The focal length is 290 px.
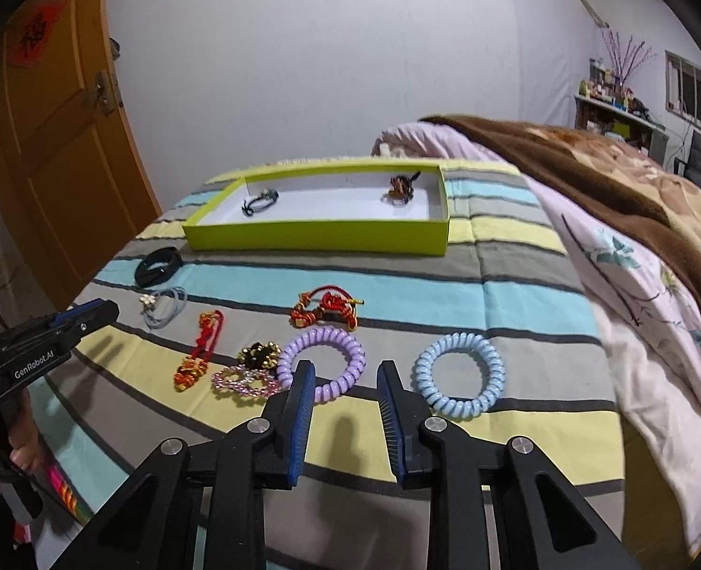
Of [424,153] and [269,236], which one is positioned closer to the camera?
[269,236]

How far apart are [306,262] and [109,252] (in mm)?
1252

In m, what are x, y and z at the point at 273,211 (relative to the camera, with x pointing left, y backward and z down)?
(0.096, -0.347, -0.093)

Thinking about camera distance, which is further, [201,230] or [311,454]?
[201,230]

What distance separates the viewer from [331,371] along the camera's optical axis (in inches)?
6.65

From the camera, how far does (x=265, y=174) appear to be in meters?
0.384

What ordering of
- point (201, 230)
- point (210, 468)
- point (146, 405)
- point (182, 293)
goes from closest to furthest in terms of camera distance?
1. point (210, 468)
2. point (146, 405)
3. point (182, 293)
4. point (201, 230)

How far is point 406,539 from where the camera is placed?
0.091m

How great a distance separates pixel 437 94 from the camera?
3.999 ft

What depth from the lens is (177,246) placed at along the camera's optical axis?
0.321 meters

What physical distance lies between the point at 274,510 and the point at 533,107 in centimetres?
216.0

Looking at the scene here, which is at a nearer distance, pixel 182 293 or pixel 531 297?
pixel 531 297

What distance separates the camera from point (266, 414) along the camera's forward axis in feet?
0.272

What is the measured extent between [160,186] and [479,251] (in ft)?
4.811

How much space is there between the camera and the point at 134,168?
78.0 cm

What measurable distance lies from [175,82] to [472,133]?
1.217m

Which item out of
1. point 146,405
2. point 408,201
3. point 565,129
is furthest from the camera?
point 565,129

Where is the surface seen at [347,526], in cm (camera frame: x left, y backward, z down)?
(0.1, -9.9, 11.0)

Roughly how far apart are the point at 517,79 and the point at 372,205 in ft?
5.813

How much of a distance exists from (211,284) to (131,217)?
1.022m

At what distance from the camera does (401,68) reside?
110.2 cm

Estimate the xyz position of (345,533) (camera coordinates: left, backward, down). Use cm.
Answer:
(0.2, -9.6, 11.3)

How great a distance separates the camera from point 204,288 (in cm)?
24.8
